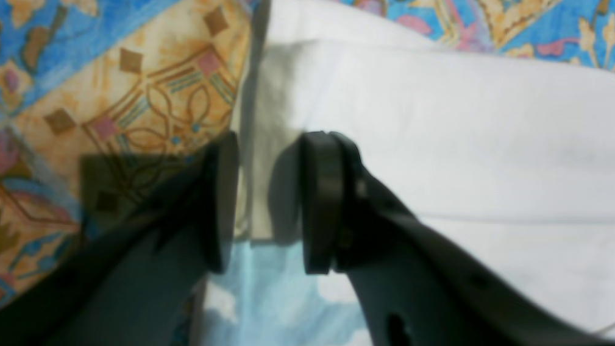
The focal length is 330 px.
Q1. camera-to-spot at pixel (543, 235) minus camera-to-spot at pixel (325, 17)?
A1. approximately 42 millimeters

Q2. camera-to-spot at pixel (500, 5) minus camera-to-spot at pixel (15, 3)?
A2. approximately 46 millimeters

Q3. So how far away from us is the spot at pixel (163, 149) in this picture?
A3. approximately 121 millimeters

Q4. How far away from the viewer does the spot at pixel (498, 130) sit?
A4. approximately 140 millimeters

